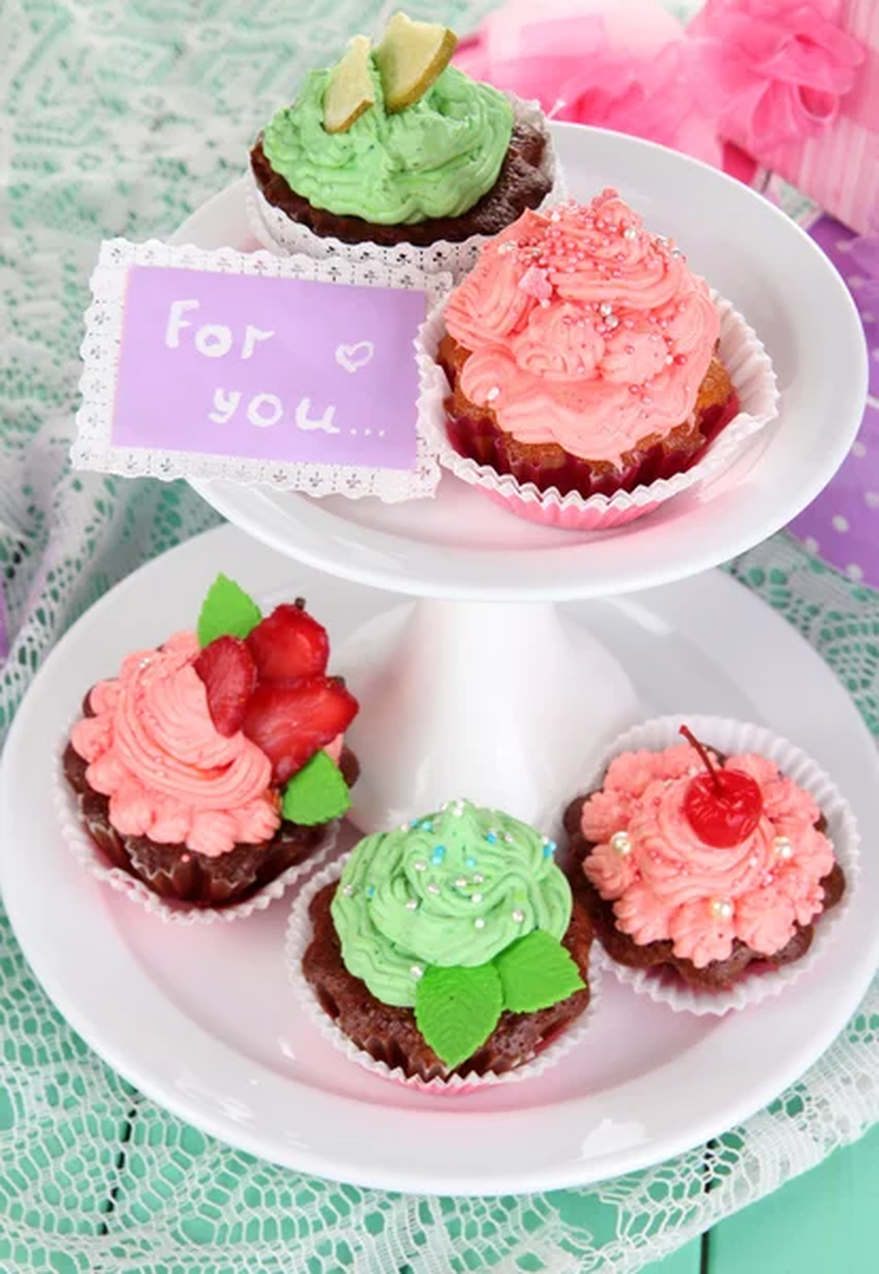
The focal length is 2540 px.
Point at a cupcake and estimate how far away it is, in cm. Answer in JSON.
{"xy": [589, 364], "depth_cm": 51.7}
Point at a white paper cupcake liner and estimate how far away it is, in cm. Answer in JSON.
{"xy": [621, 504], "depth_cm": 53.4}
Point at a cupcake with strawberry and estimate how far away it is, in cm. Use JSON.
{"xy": [217, 754], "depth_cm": 60.4}
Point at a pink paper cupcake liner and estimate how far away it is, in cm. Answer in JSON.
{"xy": [395, 1073], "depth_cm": 59.1}
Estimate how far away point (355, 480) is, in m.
0.53
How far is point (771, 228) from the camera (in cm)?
58.7
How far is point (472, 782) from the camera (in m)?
0.64
